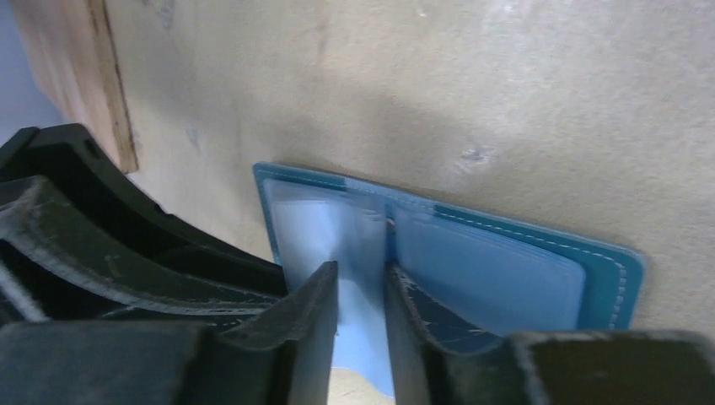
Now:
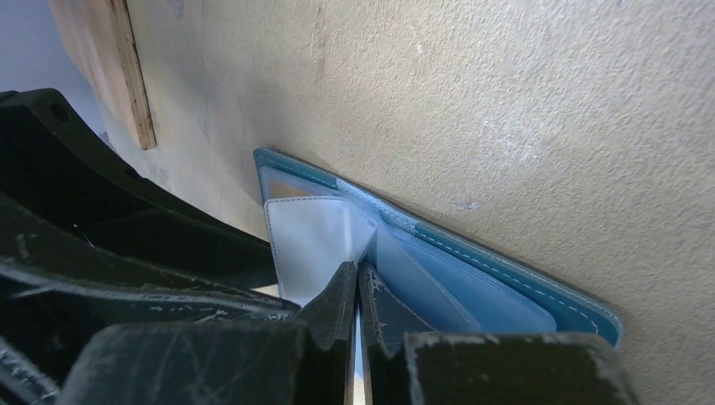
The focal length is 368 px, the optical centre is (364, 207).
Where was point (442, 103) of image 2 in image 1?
[445, 60]
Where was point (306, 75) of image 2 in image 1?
[305, 60]
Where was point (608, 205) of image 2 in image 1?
[612, 124]
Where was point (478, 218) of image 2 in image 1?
[488, 166]
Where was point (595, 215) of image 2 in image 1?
[601, 137]
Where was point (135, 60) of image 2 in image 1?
[117, 81]
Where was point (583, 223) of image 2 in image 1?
[590, 147]
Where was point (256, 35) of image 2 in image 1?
[252, 30]
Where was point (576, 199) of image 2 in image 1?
[581, 125]
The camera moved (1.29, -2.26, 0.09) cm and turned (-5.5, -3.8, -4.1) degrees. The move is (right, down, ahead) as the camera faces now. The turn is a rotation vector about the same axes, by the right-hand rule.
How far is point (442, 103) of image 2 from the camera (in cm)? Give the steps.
In image 1: (445, 60)
Lens distortion: small
Without the rotation = (445, 60) rotated by (5.5, 3.8, 4.1) degrees = (488, 22)
Disparity in y = 22 - 103 = -81 px
Pixels from centre = 22 - 207 = -185 px
Depth = (focal length * move down - pixels from centre * move ahead) / disparity = (368 * (-2.26) - (-185) * 0.09) / (-81) = (-831.68 - (-16.65)) / (-81) = -815.03 / (-81) = 10.1 cm
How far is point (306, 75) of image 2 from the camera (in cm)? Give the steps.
In image 1: (305, 60)
Lens distortion: small
Without the rotation = (305, 60) rotated by (5.5, 3.8, 4.1) degrees = (340, 15)
Disparity in y = 15 - 75 = -60 px
Pixels from centre = 15 - 207 = -192 px
Depth = (focal length * move down - pixels from centre * move ahead) / disparity = (368 * (-2.26) - (-192) * 0.09) / (-60) = (-831.68 - (-17.28)) / (-60) = -814.4 / (-60) = 13.6 cm
